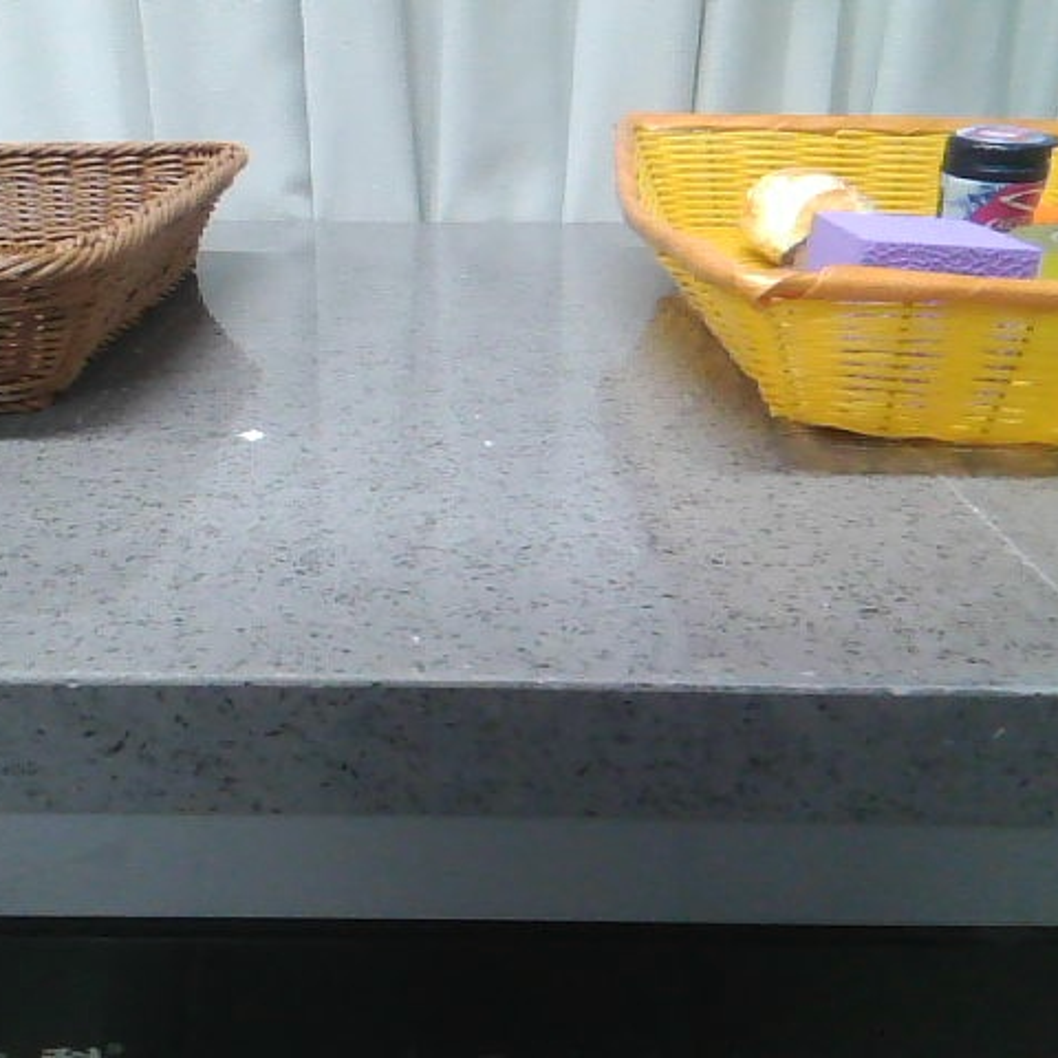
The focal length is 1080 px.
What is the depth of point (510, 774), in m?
0.26
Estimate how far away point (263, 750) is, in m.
0.26
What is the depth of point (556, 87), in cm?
81.9
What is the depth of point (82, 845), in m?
0.29
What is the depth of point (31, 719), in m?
0.26
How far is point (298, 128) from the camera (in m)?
0.82
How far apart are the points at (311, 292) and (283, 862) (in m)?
0.63
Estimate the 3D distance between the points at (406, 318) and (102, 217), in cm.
26.8
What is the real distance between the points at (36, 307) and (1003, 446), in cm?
33.5
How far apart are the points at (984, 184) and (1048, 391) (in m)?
0.22
